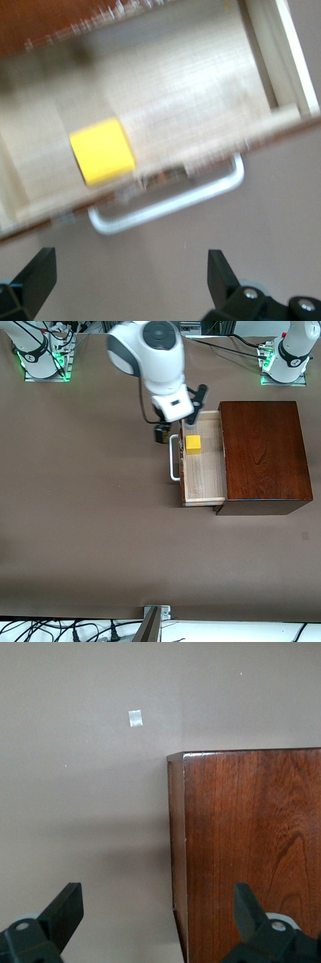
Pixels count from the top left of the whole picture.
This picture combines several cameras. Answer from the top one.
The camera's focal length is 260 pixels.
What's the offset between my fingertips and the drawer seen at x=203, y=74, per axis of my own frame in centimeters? 7.0 centimeters to the right, 14.1 centimeters up, 14.0 centimeters forward
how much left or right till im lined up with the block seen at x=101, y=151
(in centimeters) 3.5 centimeters to the left
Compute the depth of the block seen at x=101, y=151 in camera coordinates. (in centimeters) 24.3 centimeters
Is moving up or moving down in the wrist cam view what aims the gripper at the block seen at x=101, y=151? up
